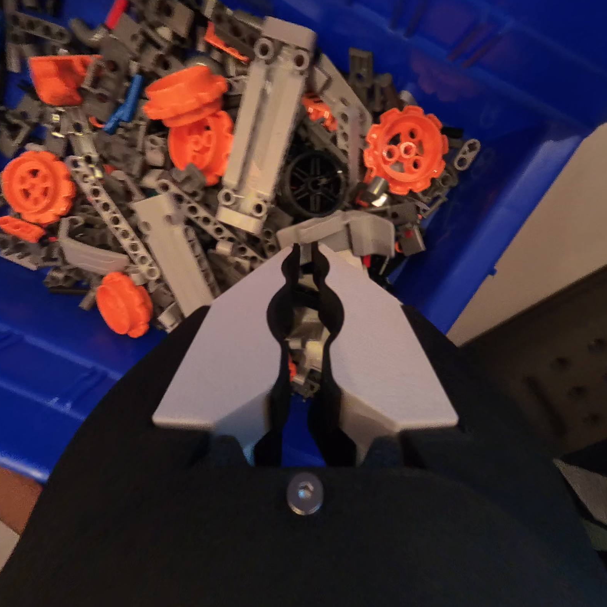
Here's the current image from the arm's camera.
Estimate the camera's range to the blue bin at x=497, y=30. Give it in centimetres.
8.2 centimetres
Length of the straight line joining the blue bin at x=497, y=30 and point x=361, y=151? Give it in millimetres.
77 millimetres
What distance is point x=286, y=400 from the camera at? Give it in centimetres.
7.9 centimetres
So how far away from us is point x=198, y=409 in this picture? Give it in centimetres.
6.8 centimetres
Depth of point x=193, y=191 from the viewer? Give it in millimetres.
148 millimetres
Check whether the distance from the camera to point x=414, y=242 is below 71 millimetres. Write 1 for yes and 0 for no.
0
